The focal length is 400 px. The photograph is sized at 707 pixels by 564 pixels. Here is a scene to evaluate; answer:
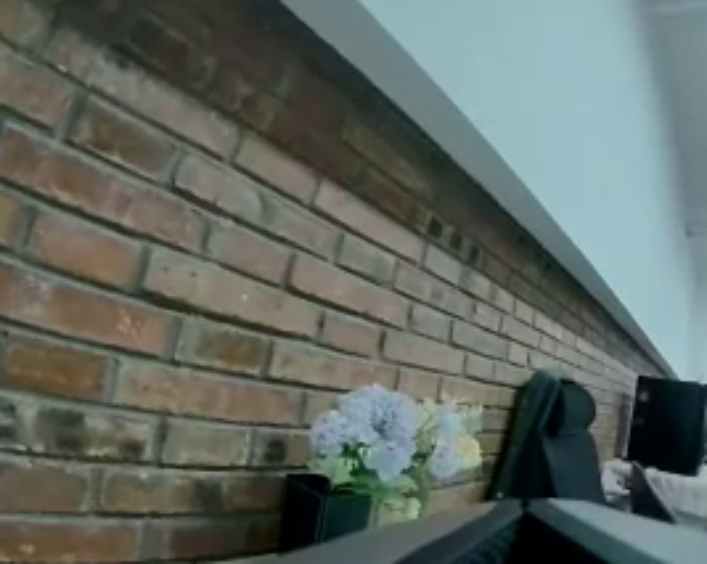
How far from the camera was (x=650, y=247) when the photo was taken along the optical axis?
149.1 centimetres

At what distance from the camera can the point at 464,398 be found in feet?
2.64

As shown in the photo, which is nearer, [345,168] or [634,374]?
[345,168]

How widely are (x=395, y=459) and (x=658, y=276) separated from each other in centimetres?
199.7

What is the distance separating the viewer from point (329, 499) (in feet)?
1.55

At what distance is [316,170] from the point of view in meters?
0.58

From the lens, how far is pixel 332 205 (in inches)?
23.58

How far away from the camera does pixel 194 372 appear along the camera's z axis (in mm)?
477

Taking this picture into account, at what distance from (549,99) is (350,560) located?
2.884 ft

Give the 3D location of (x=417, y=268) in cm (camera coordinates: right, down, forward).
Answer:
(11.1, -2.4, 71.4)

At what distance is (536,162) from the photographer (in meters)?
0.69

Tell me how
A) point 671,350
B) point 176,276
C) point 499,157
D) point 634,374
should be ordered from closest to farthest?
1. point 176,276
2. point 499,157
3. point 634,374
4. point 671,350

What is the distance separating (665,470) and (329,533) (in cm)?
179.0

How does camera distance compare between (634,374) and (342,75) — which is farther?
(634,374)

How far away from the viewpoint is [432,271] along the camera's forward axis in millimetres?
738

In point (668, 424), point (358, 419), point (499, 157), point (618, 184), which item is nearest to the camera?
point (358, 419)

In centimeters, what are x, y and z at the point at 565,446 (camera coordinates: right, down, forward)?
(51.0, 42.8, 86.0)

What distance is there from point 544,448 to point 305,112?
0.79m

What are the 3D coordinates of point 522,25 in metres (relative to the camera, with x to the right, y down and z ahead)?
(0.285, -0.503, 0.641)

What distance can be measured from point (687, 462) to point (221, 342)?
197.6 centimetres

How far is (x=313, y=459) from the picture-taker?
444 mm

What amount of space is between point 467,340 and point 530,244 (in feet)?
1.21
